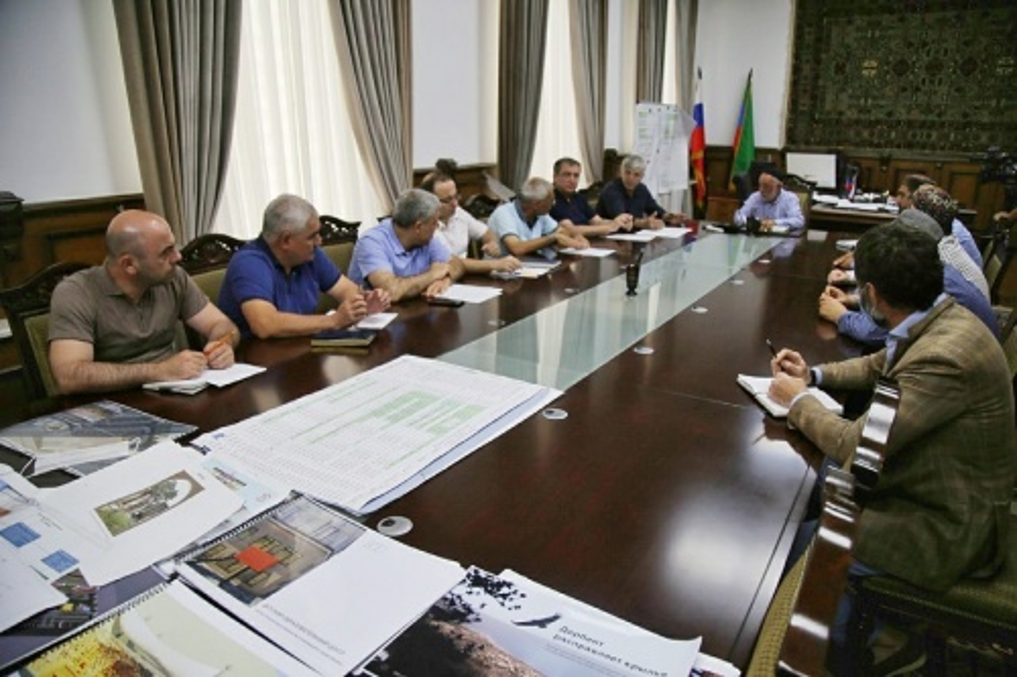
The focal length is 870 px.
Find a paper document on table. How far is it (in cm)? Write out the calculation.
Pixel: (373, 429)
Edges: (198, 446), (556, 393)
Apparent span = sqrt((556 - 198)^2 + (446 - 393)^2) = 362 px
Real span: about 70.2 cm
Distance from the camera = focal length * real span / apparent span = 870 * 70.2 / 362 = 168.7 cm
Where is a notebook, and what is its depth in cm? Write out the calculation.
Pixel: (771, 405)
Edges: (739, 385), (843, 409)
Apparent span = sqrt((843 - 739)^2 + (409 - 385)^2) = 107 px
Real span: about 23.8 cm
Distance from the camera = focal length * real span / apparent span = 870 * 23.8 / 107 = 193.5 cm
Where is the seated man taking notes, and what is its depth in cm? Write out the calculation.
Pixel: (928, 425)
Edges: (895, 222), (920, 645)
Apparent span = sqrt((920 - 895)^2 + (645 - 222)^2) = 424 px
Real span: about 81.2 cm
Distance from the camera = focal length * real span / apparent span = 870 * 81.2 / 424 = 166.6 cm
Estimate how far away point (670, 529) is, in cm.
139.7
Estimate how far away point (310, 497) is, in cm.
144.2
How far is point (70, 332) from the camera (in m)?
1.990
